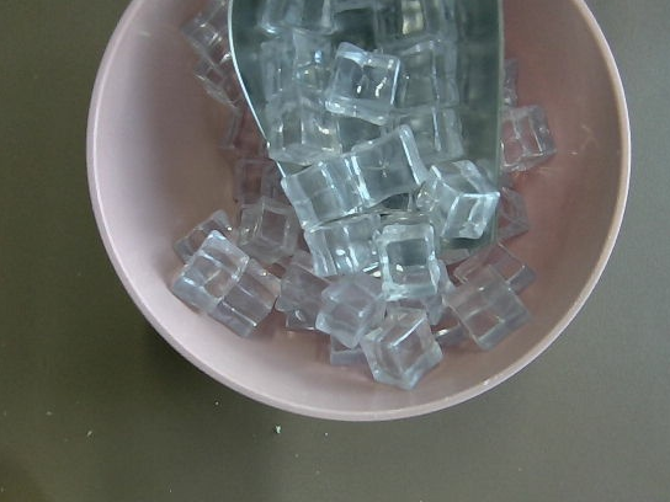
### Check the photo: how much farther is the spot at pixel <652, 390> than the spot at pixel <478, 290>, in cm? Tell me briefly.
7.5 cm farther.

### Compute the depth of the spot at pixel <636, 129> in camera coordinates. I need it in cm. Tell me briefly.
The camera is 31.4 cm from the spot at pixel <636, 129>.

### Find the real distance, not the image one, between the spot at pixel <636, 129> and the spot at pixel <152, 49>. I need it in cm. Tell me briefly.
Straight line: 25.4 cm.

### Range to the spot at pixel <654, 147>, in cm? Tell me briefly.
Roughly 31.4 cm.

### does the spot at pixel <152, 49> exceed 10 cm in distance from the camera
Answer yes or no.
Yes.

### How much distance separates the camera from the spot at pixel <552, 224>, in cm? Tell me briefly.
The camera is 25.0 cm from the spot at pixel <552, 224>.

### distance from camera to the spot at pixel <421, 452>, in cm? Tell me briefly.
It's 30.4 cm away.

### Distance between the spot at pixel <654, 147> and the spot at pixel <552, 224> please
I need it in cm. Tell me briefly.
About 11.2 cm.

